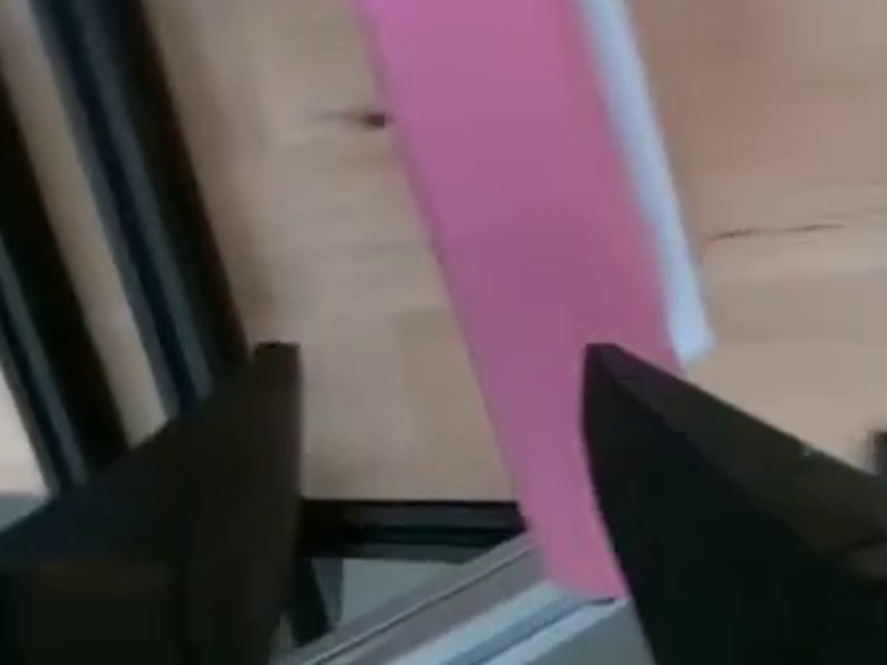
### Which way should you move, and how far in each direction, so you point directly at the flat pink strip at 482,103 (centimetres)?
Right: 0.6 centimeters; up: 3.2 centimeters

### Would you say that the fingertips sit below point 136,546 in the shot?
No

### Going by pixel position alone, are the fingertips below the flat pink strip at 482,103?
Yes

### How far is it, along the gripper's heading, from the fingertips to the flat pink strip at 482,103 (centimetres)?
About 2.9 centimeters

